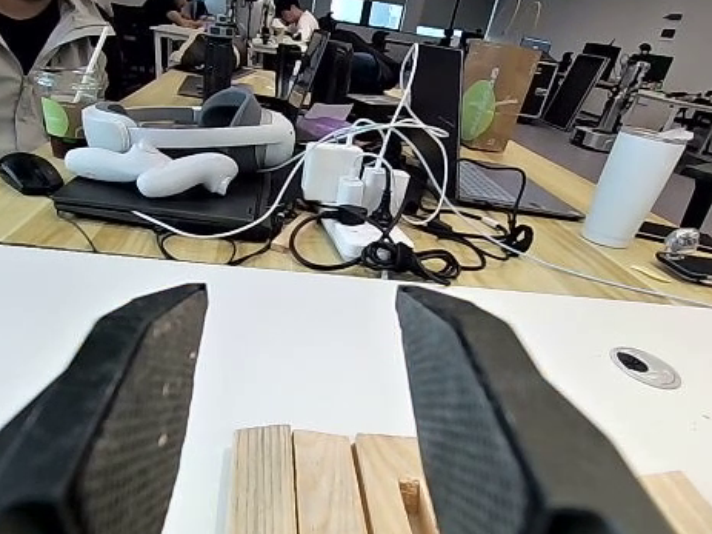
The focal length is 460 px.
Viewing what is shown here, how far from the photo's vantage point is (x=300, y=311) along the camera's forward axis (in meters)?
0.442

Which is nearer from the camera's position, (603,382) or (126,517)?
(126,517)

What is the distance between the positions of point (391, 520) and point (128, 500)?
21.3cm

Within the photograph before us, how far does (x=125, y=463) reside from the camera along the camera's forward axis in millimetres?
58

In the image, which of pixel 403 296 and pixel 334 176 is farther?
pixel 334 176

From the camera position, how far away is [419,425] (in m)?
0.088

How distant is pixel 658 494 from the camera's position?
305 mm

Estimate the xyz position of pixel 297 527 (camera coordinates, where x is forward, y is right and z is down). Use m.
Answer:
(0.229, -0.030, 0.131)

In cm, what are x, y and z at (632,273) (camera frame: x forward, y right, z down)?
(70.6, 38.4, 1.0)

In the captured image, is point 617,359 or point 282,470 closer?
point 282,470

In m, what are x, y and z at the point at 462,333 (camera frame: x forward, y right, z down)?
(0.073, 0.016, 0.010)

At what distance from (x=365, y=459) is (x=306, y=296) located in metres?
0.222

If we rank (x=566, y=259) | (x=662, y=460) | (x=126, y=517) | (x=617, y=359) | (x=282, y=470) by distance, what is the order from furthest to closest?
(x=566, y=259) > (x=617, y=359) > (x=662, y=460) > (x=282, y=470) > (x=126, y=517)

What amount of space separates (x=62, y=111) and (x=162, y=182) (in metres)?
0.270

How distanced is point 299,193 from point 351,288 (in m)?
0.239

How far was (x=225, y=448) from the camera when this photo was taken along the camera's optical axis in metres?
0.286

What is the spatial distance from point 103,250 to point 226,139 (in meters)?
0.237

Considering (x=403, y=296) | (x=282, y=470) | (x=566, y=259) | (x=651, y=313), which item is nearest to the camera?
(x=403, y=296)

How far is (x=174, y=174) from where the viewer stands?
553mm

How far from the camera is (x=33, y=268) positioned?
417 mm

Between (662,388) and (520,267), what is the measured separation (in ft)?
0.808

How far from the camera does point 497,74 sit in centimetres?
127.2

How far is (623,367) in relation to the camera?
467 mm
